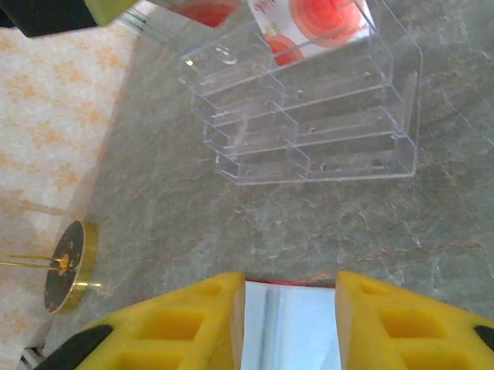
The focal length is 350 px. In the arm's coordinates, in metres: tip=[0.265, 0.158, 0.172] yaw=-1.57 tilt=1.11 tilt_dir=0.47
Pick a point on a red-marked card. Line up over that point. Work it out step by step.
Red-marked card: at (314, 7)
Spot straight below the gripper: (477, 310)
Gap right in the picture ≈ -0.032 m
Gap up in the picture ≈ 0.184 m
Picture right, in the arm's axes = (cos(yaw), sin(yaw)) = (cos(-1.57), sin(-1.57)) = (0.001, -1.000)
Picture up, in the arm's axes = (-sin(yaw), cos(yaw)) = (1.000, 0.001)
Move = gap right * picture right + gap up * picture up = -0.032 * (0.001, -1.000) + 0.184 * (1.000, 0.001) = (0.184, 0.032) m
Goal = tip + move = (0.265, 0.158) + (0.184, 0.032) = (0.449, 0.190) m
Distance to move = sqrt(0.184^2 + 0.032^2) = 0.187 m
Lined up before the move (within 0.02 m)? 0.187 >= 0.02, so no
